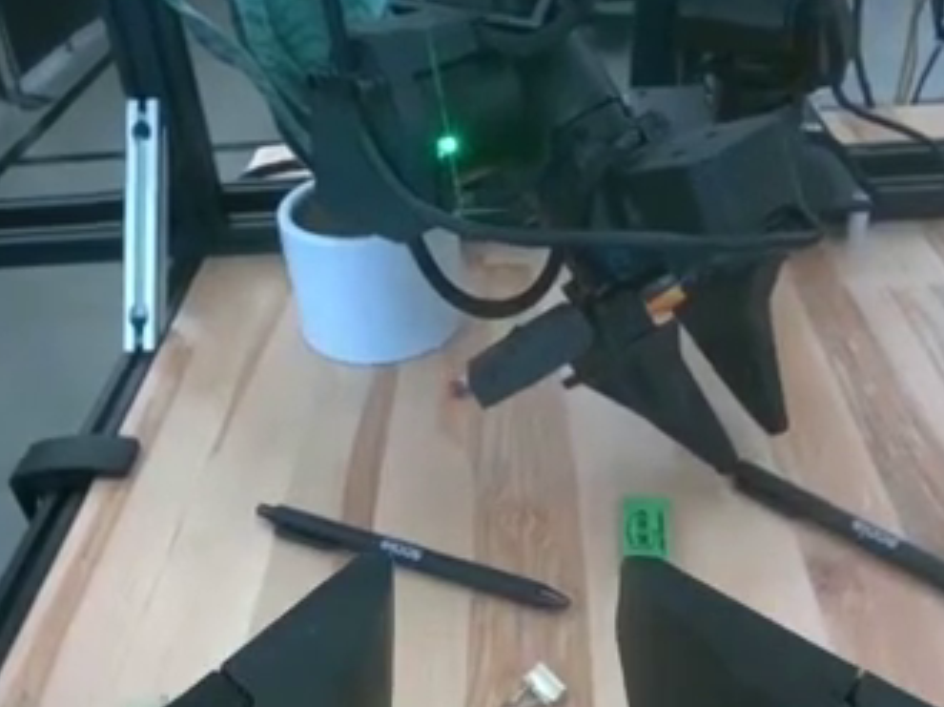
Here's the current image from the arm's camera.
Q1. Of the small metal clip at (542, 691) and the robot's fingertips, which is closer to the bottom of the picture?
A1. The small metal clip at (542, 691)

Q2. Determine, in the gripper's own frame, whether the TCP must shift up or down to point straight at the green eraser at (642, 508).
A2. Down

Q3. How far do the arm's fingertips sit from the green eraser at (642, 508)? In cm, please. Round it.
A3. 30 cm

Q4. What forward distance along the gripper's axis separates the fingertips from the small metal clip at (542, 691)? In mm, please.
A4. 184 mm

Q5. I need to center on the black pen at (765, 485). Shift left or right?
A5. Right

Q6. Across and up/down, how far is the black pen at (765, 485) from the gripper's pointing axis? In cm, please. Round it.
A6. Right 14 cm, then down 11 cm

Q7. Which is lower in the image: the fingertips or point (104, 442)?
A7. The fingertips

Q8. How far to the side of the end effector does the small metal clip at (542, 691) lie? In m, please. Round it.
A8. Right 0.03 m

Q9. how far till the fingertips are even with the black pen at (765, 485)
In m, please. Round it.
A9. 0.27 m

